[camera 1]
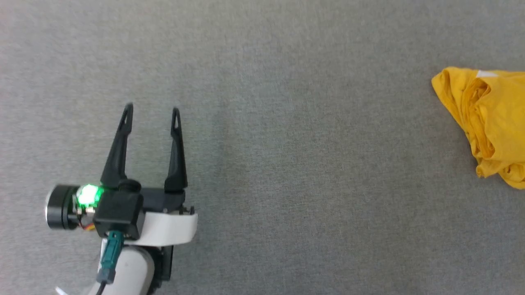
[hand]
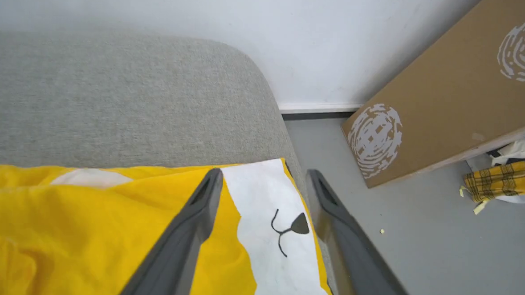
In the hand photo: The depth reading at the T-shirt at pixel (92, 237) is 129 mm.
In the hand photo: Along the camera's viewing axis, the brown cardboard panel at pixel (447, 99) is 468 mm out.
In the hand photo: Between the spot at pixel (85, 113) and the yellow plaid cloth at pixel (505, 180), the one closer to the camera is the spot at pixel (85, 113).
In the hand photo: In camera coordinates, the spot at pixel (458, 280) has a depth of 629 mm.
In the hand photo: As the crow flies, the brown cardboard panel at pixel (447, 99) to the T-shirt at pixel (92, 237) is 633 mm.
